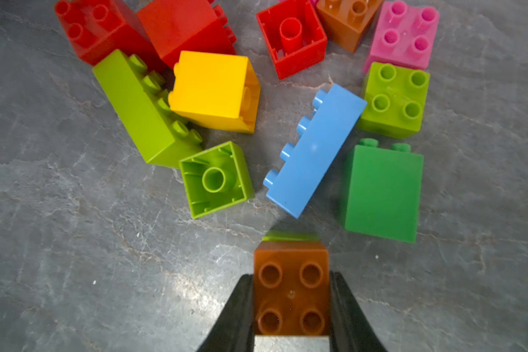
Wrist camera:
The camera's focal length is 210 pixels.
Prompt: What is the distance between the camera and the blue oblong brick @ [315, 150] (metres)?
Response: Its depth is about 0.102 metres.

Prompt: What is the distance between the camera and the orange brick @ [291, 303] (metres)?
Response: Its depth is about 0.080 metres.

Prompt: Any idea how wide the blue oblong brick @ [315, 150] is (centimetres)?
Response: It measures about 1.9 centimetres.

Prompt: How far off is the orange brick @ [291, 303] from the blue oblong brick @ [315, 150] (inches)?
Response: Around 2.4 inches, point to point.

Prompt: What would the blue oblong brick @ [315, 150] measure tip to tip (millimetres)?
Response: About 63 millimetres.

